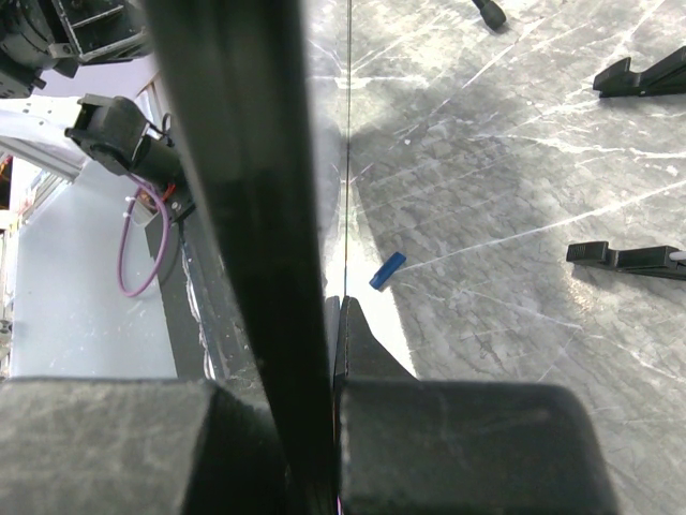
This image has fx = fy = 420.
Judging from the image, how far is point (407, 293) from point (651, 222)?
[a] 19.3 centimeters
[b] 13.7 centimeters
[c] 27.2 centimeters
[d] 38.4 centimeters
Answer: a
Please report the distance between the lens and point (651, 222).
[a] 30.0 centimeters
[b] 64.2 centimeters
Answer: a
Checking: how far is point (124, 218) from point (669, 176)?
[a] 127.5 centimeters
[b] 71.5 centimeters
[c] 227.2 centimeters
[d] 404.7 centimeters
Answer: b
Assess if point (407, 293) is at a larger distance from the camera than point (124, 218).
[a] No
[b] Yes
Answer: a
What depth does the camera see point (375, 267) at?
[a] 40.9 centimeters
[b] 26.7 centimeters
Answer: a
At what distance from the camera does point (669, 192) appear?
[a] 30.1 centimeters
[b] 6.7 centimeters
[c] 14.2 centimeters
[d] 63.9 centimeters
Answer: a
